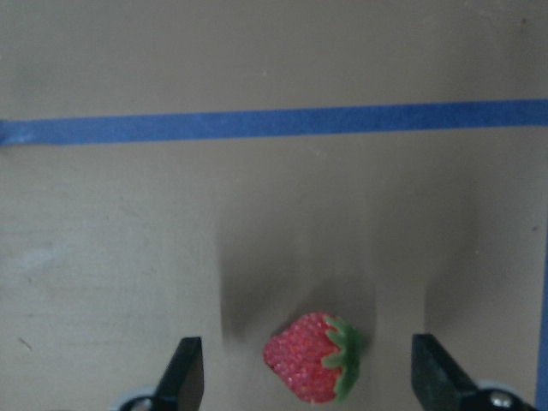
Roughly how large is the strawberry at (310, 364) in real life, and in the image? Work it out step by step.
Physical span: about 3.1 cm
Endpoints: (288, 387), (350, 325)
Span in the image = sqrt((350 - 288)^2 + (387 - 325)^2) = 88 px
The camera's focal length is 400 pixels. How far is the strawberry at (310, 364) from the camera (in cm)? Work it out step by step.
Distance from the camera = focal length * physical span / span in the image = 400 * 3.1 / 88 = 14.1 cm
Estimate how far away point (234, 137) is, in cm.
15.2
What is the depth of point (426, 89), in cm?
15.1
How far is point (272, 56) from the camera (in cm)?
14.9
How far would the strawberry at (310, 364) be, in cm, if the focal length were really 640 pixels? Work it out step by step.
Distance from the camera = focal length * physical span / span in the image = 640 * 3.1 / 88 = 22.5 cm
